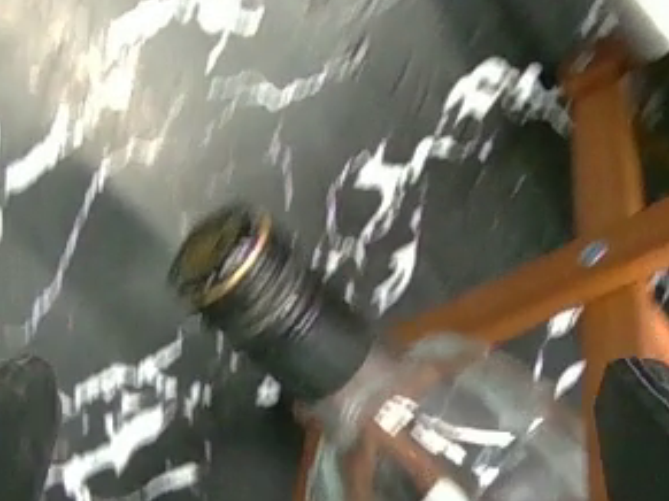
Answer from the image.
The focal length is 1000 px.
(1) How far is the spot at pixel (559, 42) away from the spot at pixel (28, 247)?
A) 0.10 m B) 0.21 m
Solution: B)
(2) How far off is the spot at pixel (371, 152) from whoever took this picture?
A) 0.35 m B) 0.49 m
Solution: A)
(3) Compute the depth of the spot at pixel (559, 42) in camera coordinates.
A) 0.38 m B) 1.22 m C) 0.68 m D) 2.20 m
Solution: A)
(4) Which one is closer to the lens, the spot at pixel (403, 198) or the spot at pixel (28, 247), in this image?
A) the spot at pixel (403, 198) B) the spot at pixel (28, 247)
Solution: B)
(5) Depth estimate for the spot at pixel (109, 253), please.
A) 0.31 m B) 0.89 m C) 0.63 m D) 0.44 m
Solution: A)
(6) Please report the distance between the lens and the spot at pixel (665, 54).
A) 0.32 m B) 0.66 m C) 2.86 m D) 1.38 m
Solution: A)
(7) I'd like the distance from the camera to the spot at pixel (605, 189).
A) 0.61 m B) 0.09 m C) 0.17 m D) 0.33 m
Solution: D)
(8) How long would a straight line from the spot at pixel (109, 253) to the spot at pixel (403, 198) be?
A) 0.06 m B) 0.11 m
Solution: B)
